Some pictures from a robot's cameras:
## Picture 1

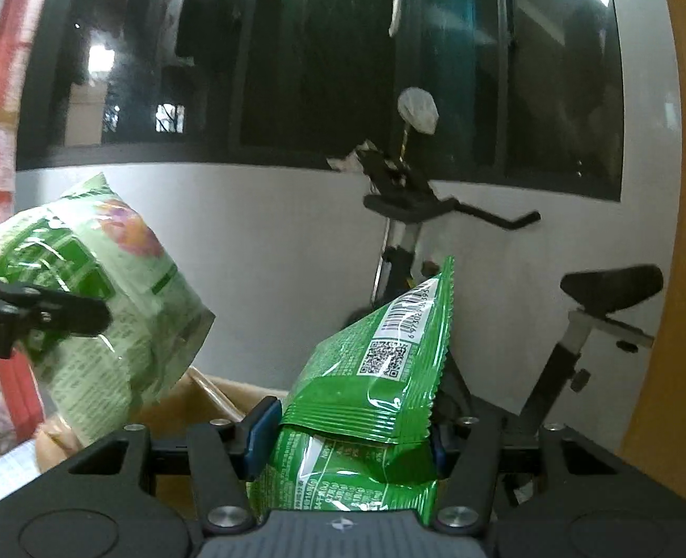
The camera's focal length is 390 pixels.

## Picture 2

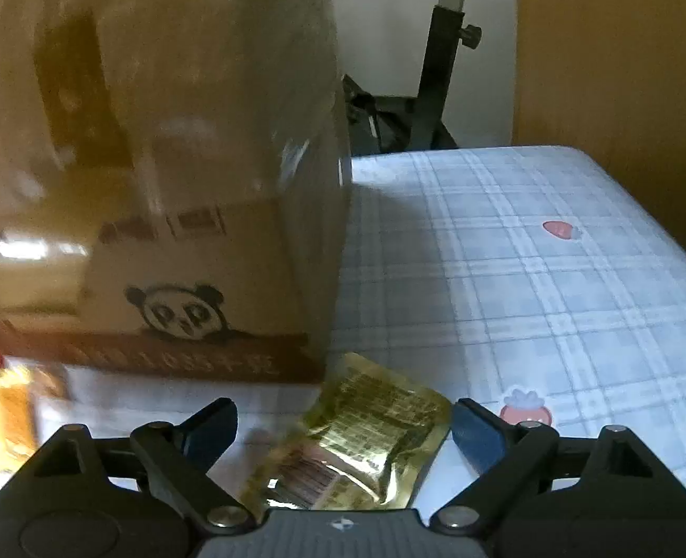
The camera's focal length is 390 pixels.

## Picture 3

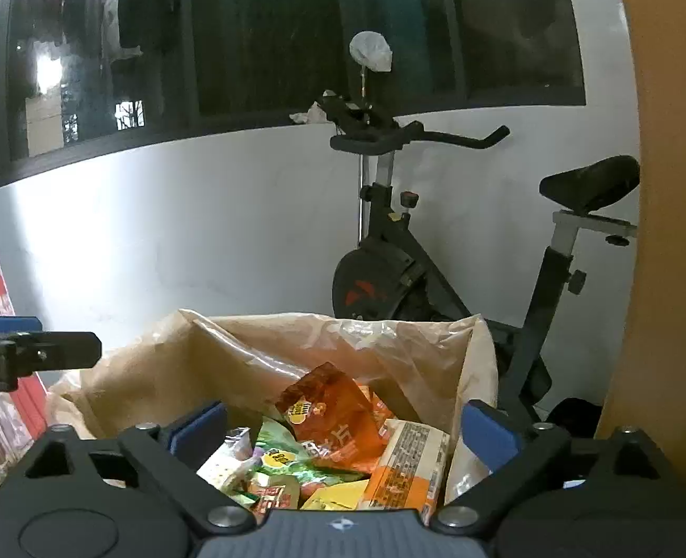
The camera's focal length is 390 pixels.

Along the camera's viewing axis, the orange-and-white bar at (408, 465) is 217 millimetres out.
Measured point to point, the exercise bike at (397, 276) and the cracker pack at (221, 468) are 925 millimetres apart.
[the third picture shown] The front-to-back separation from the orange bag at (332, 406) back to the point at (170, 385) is 68 millimetres.
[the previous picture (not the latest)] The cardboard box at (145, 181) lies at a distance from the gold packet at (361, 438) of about 126 millimetres.
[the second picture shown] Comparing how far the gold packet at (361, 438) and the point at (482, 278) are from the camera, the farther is the point at (482, 278).
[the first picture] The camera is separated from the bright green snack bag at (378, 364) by 118 millimetres.
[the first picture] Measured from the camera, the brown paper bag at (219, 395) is 355 millimetres away.
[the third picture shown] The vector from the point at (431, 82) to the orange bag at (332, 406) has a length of 1446 millimetres.
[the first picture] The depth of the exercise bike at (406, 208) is 900 millimetres.
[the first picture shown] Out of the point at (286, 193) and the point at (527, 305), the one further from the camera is the point at (286, 193).
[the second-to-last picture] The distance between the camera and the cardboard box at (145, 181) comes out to 114 millimetres.
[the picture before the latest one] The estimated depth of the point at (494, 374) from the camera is 172 millimetres.
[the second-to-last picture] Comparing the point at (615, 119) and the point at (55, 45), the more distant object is the point at (615, 119).
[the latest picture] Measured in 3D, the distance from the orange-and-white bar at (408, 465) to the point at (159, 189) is 1172 millimetres.
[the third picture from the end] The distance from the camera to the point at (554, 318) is 1019 millimetres.
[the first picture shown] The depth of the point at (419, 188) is 1185 millimetres.
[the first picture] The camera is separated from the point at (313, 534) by 51 millimetres.
